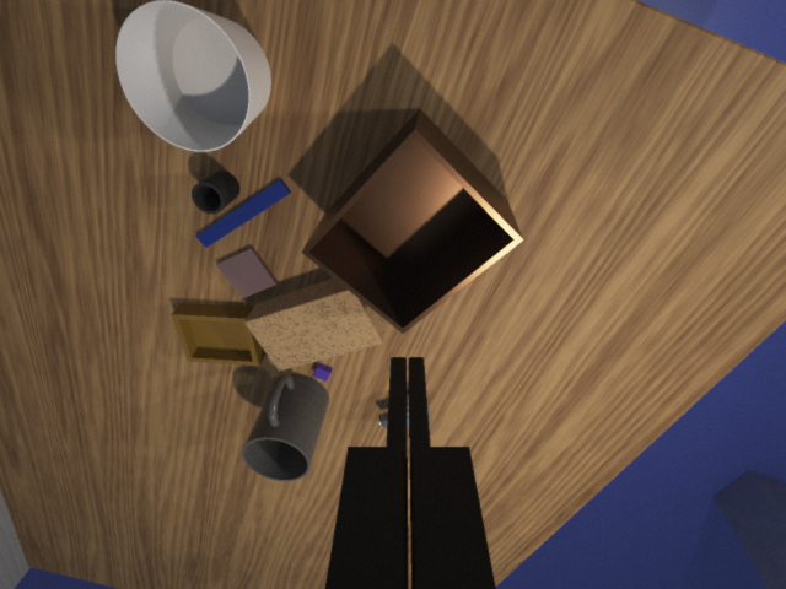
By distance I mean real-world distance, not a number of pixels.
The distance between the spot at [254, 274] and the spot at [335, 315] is 4.2 in.
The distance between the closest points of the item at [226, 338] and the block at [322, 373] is 2.6 in.
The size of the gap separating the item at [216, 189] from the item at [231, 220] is 0.3 in.
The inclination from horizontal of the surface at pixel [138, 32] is 84 deg.
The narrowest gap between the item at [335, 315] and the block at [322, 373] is 1.2 in.
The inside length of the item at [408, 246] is 5.1 in.
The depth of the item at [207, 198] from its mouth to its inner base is 1.4 in.
